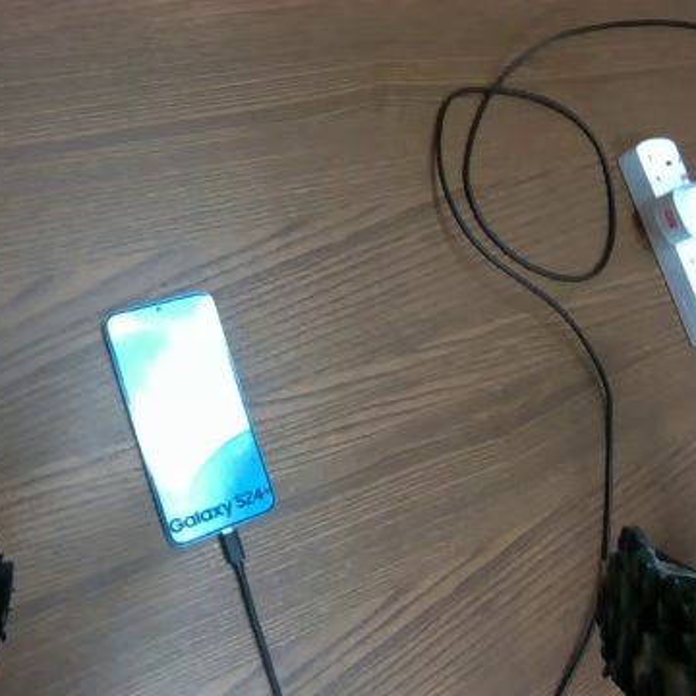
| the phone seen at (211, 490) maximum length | 0.16 m. |
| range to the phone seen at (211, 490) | 0.41 m. |
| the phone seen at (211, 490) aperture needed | 0.07 m. |
